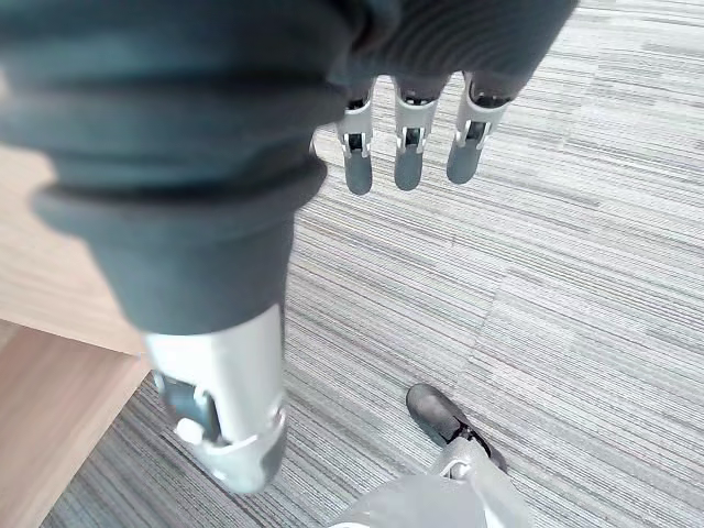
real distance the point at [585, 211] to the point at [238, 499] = 76.0 cm
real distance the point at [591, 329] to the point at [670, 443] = 17.2 cm
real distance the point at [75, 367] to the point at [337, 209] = 60.1 cm
